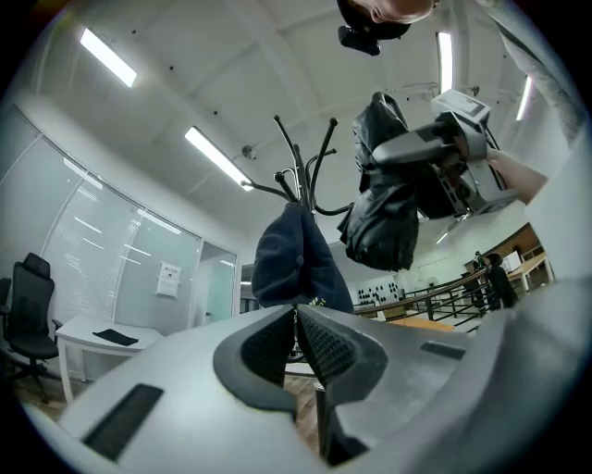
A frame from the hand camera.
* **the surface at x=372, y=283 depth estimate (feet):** 21.6
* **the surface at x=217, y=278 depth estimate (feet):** 9.4
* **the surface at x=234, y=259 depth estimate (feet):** 10.4
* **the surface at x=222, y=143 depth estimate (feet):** 6.9
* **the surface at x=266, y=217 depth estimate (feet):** 11.5
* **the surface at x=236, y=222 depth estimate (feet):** 11.3
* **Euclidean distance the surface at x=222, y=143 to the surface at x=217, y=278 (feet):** 9.1
